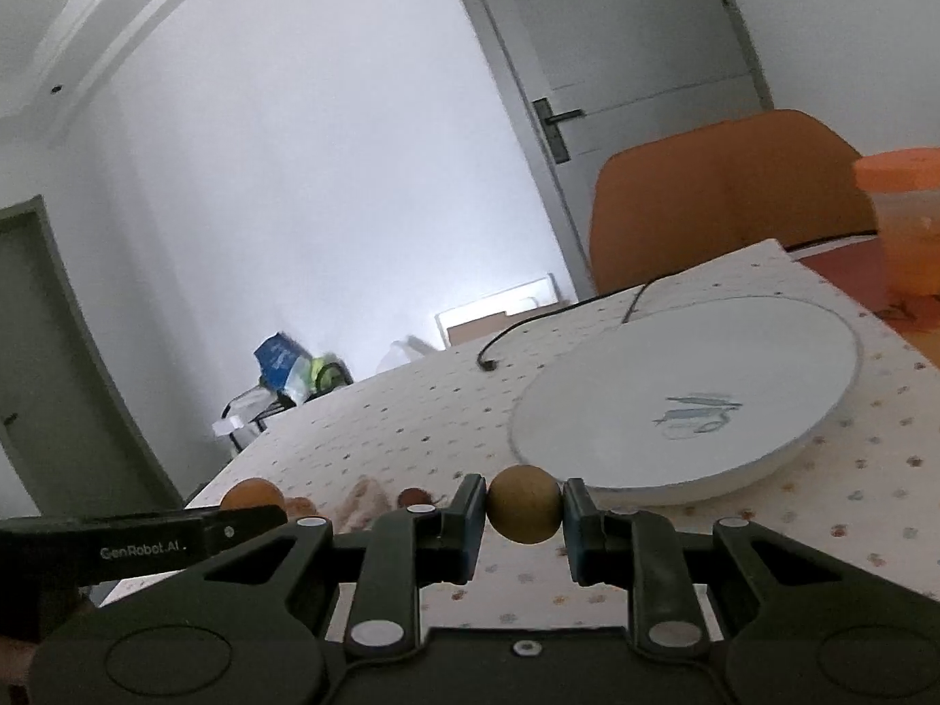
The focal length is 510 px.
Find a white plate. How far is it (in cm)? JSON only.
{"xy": [784, 453], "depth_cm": 18.6}
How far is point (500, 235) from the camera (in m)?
1.739
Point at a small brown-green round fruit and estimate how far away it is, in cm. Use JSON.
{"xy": [526, 503], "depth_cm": 12.3}
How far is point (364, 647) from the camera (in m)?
0.053
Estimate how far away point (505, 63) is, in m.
1.477
